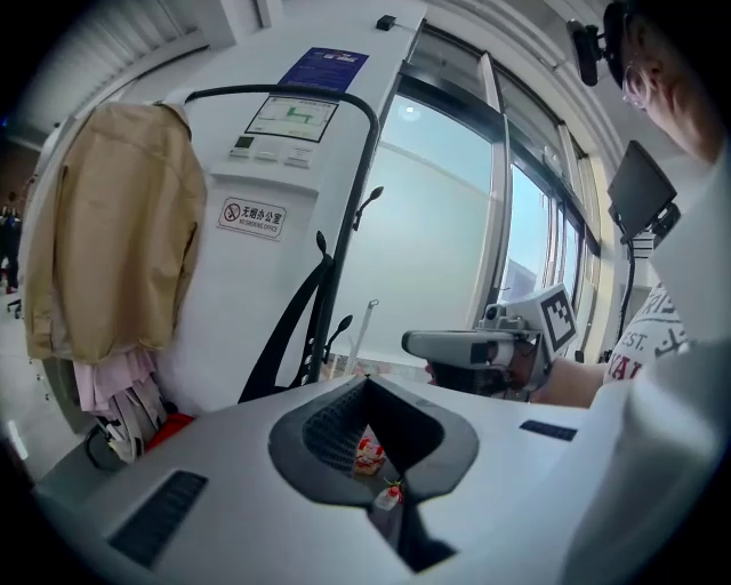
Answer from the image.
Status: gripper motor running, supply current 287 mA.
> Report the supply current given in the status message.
287 mA
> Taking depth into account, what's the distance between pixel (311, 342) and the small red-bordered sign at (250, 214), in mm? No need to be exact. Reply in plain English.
Just about 499 mm.
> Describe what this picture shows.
A fisheye view of an office with a jacket hanging on the left, a wall with signs and tall windows in the middle, and a person wearing glasses and head-mounted gear on the right, with a white and black device in the foreground.
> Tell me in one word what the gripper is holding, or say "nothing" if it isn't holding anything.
Unclear
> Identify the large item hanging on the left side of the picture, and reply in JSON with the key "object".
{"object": "tan jacket"}
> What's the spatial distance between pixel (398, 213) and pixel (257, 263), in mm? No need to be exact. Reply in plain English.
~752 mm
